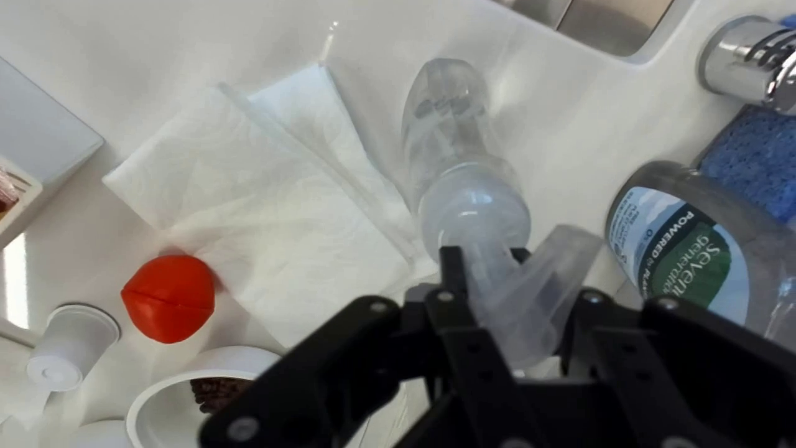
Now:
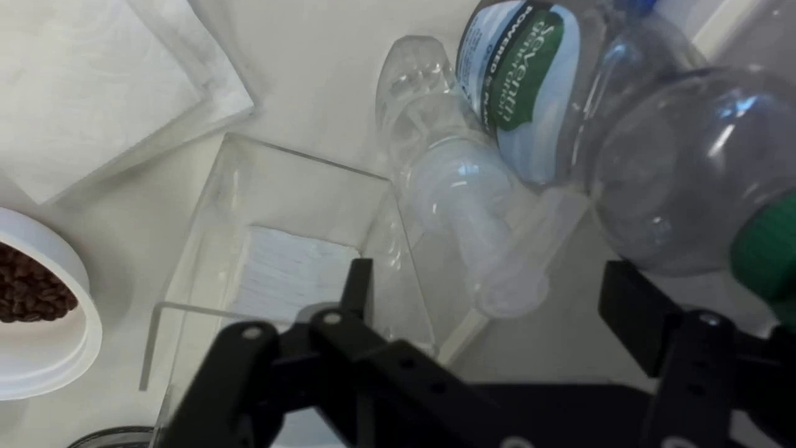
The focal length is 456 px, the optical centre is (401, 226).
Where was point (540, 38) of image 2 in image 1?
[706, 254]
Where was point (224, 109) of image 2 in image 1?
[422, 270]
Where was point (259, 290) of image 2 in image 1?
hidden
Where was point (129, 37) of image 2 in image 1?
[365, 238]
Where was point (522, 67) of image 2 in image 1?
[689, 273]
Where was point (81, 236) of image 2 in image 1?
hidden
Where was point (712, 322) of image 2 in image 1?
on the gripper
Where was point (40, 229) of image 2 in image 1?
hidden
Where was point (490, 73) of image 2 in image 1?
[651, 256]
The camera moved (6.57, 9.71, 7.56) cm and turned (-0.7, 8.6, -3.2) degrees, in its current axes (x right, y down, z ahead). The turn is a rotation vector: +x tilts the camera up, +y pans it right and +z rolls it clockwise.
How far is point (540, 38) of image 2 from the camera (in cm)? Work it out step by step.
In image 1: (706, 254)
Lens distortion: small
Corrected for the turn = (706, 254) rotated by (0.7, -8.6, 3.2) degrees = (614, 260)
Shift in y = 260 − 38 = 222 px
Pixels from centre = 260 − 226 = 34 px
Depth = (focal length × move down − pixels from centre × move ahead) / shift = (456 × 9.71 − 34 × 7.56) / 222 = (4427.76 − 257.04) / 222 = 4170.72 / 222 = 18.8 cm
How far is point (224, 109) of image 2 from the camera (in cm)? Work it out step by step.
In image 1: (422, 270)
Lens distortion: small
Corrected for the turn = (422, 270) rotated by (0.7, -8.6, 3.2) degrees = (351, 264)
Shift in y = 264 − 109 = 155 px
Pixels from centre = 264 − 226 = 38 px
Depth = (focal length × move down − pixels from centre × move ahead) / shift = (456 × 9.71 − 38 × 7.56) / 155 = (4427.76 − 287.28) / 155 = 4140.48 / 155 = 26.7 cm
